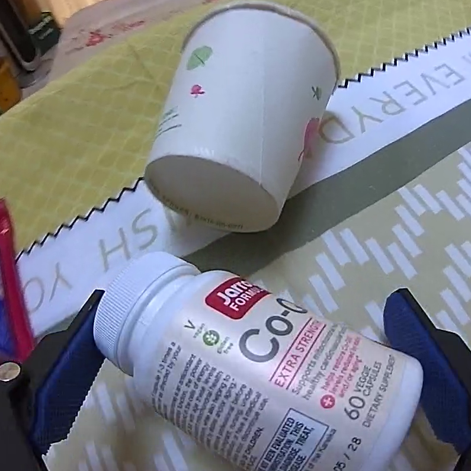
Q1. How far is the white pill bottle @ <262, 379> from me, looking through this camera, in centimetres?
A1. 7.3 centimetres

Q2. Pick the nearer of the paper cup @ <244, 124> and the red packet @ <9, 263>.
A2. the paper cup

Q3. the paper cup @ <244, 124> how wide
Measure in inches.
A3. 2.0 inches

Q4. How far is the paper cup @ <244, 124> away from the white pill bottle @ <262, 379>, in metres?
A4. 0.071 metres

